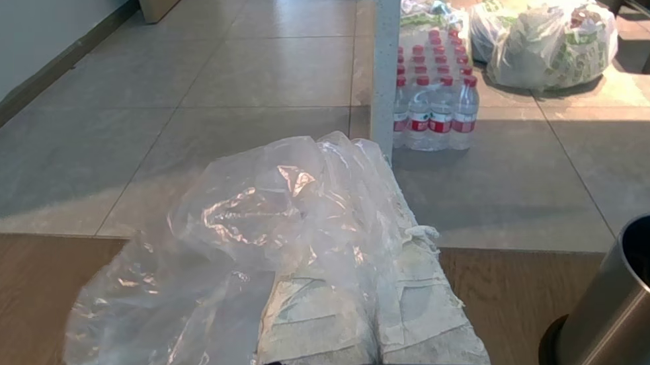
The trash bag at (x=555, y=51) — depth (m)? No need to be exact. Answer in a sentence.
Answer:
The trash bag at (x=555, y=51) is at a depth of 1.35 m.
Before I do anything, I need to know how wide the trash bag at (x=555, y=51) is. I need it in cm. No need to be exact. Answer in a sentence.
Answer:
The trash bag at (x=555, y=51) is roughly 27 cm across.
